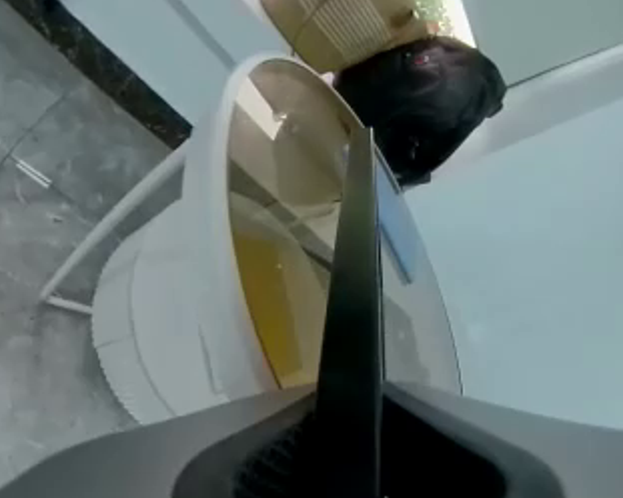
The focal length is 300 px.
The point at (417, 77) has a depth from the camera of 54.7 centimeters.
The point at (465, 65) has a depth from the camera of 53.2 centimeters.
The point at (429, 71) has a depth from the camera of 54.0 centimeters.
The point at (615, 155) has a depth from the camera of 64.4 centimeters.
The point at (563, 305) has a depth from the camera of 74.8 centimeters.
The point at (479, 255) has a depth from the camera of 87.6 centimeters.
